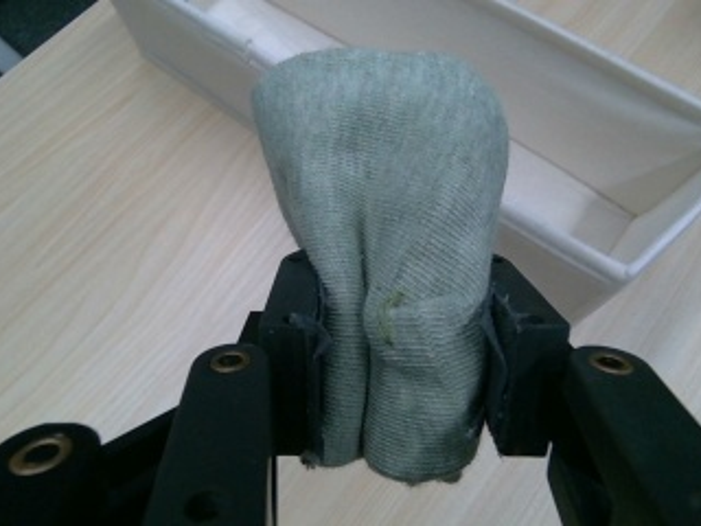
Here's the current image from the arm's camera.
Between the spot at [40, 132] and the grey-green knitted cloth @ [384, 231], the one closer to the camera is the grey-green knitted cloth @ [384, 231].
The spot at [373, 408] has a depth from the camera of 8.9cm.
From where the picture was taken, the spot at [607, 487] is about 5.7cm away.
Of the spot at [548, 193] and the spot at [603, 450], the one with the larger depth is the spot at [548, 193].
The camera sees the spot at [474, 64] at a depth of 30.1cm.
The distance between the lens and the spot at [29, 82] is 40.1cm.
